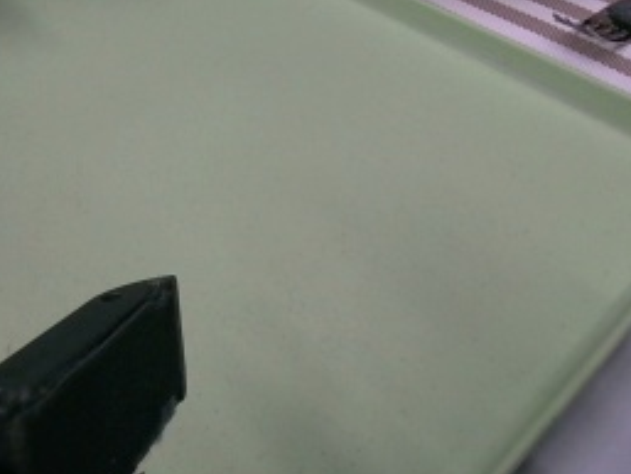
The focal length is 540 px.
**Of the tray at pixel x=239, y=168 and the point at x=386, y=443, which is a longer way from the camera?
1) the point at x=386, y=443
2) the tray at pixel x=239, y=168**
2

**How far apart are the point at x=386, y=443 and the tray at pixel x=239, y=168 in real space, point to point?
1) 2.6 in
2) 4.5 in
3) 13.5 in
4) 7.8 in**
2

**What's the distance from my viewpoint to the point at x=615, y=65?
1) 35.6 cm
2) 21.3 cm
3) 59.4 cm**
2

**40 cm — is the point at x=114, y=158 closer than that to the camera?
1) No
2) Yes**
2

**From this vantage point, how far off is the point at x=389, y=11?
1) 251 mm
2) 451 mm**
1

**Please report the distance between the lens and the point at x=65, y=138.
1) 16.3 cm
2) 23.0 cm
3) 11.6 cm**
2

